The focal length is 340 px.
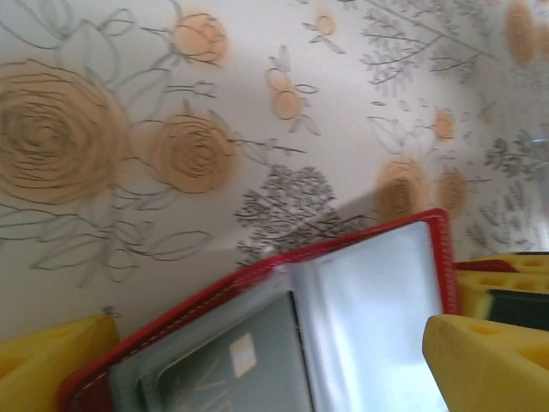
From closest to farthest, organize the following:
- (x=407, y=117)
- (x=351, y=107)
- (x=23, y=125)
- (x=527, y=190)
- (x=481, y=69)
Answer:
1. (x=23, y=125)
2. (x=351, y=107)
3. (x=407, y=117)
4. (x=481, y=69)
5. (x=527, y=190)

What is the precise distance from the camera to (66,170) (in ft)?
0.31

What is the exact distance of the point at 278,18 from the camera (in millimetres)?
130

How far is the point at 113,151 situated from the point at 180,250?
37 millimetres

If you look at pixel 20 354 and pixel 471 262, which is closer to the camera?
pixel 20 354

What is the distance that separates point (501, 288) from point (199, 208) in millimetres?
132

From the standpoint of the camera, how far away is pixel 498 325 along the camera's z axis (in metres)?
0.08

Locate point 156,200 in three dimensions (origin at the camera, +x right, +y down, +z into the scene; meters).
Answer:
(-0.038, -0.002, 0.106)

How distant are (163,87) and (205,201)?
3.9 cm

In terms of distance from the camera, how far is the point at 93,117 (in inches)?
3.82

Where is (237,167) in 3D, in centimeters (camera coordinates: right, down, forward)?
(-1.4, -1.4, 12.0)

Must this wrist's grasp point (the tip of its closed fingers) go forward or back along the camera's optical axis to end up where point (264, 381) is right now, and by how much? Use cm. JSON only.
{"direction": "forward", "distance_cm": 1.9}

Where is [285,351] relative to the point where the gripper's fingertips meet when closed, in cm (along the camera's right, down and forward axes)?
(0.1, 1.7, 2.5)

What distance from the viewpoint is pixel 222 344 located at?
10.5cm

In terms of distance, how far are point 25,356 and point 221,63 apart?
100 millimetres

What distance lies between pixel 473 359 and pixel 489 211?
0.526 ft

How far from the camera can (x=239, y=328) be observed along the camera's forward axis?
10.9cm

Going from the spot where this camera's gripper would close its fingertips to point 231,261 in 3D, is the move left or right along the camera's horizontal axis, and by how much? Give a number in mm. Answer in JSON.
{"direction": "left", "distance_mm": 18}

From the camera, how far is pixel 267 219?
0.13 meters

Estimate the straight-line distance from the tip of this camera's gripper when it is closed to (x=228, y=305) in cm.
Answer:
2.3

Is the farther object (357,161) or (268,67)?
(357,161)

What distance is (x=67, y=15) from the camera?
0.307ft

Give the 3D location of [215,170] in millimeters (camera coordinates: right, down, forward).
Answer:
(-21, -13, 116)

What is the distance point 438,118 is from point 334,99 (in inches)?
2.96

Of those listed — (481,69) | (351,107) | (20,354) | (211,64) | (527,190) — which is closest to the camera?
(20,354)

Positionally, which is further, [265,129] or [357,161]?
[357,161]

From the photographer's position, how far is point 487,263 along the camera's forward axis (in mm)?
167
